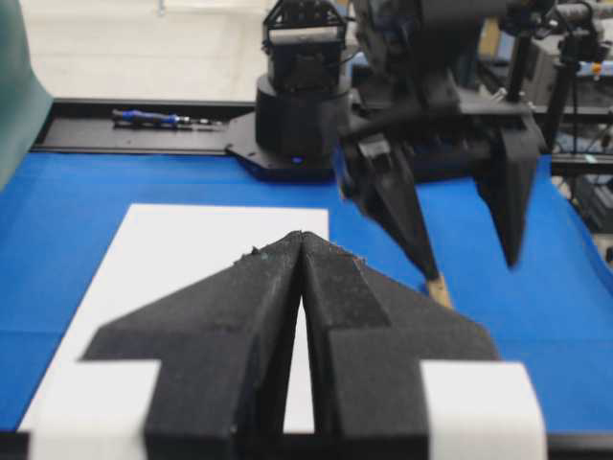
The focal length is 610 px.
Distance from the point at x=189, y=203 to the point at x=17, y=36, in centimeters? Number only.
Answer: 34.2
Camera-wise, the point at x=144, y=302 or the point at x=429, y=54, which is closer?
Answer: point at x=429, y=54
Which is more close to camera, the point at x=17, y=36 or the point at x=130, y=246?
Answer: point at x=130, y=246
Compute the depth of the point at x=124, y=102 in camera coordinates. Give it in centimeters. Number only.
Answer: 92.8
Please tell me the depth of the point at x=224, y=284 as seen from the camera. Give it in centimeters. Number only.
Answer: 11.4
Estimate the distance that separates the point at x=429, y=54 and the point at x=124, y=102. Give it in centimeters. Number only.
Answer: 67.5
